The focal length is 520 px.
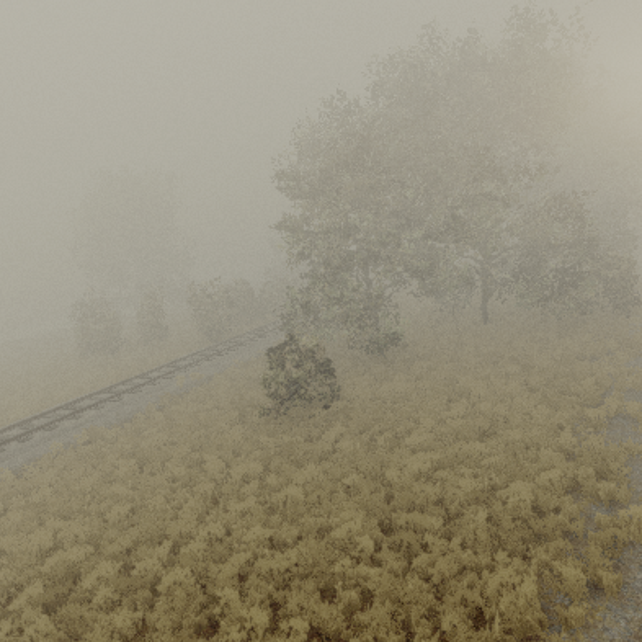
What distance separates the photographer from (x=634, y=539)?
954 centimetres

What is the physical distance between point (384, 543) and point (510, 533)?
2549 millimetres

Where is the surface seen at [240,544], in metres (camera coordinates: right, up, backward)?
(-1.69, -4.76, -11.39)

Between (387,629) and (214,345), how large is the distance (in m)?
24.4

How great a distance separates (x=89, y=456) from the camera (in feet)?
59.6

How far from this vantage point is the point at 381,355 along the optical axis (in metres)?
24.6

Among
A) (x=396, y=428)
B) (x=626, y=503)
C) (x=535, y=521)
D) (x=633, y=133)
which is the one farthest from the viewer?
(x=633, y=133)

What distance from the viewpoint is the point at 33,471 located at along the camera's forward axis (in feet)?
55.4

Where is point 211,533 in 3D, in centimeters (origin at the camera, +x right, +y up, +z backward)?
(-239, -466, -1174)

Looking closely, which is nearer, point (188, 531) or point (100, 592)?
point (100, 592)

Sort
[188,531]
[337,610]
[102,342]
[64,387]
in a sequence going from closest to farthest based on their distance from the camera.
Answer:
[337,610]
[188,531]
[64,387]
[102,342]

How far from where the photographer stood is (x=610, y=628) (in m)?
7.90

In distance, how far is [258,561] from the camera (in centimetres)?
1027

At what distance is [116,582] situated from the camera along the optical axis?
1032cm

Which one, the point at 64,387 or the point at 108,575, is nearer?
the point at 108,575

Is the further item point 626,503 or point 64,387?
point 64,387

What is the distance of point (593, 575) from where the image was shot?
880 cm

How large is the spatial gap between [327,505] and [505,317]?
63.7 ft

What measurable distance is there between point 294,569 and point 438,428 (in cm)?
684

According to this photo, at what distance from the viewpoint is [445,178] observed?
73.6 feet

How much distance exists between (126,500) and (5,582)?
336 centimetres

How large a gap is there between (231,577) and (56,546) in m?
5.26

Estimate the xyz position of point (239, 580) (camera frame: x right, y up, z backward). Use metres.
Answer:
(-1.62, -5.19, -10.71)
